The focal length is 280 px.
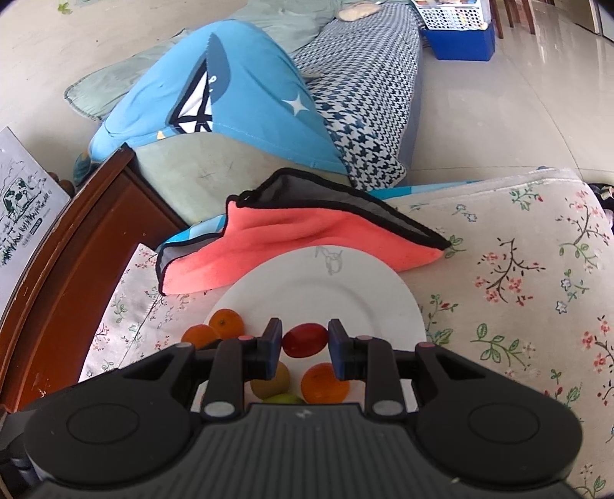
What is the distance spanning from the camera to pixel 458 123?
81.0 cm

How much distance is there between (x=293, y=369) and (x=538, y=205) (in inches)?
9.66

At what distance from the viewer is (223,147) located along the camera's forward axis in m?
0.317

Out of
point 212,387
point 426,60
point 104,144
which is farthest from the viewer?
point 426,60

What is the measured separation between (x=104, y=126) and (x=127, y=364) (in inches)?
15.22

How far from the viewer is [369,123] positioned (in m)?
0.376

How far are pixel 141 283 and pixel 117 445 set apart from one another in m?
0.404

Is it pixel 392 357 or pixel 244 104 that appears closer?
pixel 392 357

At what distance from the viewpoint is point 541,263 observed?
156 millimetres

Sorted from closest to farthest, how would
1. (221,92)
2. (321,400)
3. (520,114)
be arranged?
(321,400) → (221,92) → (520,114)

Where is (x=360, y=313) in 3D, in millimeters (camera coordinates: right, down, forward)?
(42, 40, 203)

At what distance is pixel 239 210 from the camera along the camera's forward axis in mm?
296

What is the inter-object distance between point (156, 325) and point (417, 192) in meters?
0.348

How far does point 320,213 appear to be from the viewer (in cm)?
25.8

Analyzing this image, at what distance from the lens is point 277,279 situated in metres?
0.262

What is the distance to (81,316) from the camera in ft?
1.071

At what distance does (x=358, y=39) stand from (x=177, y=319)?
2.792 feet

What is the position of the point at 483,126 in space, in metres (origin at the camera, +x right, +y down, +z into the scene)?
(0.605, -0.440, 0.742)

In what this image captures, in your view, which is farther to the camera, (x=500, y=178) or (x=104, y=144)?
(x=104, y=144)

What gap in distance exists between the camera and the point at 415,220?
231mm

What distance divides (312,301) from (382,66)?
1.996ft

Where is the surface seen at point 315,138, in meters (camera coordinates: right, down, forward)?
(0.014, -0.129, 0.289)

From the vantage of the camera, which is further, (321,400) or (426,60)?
(426,60)
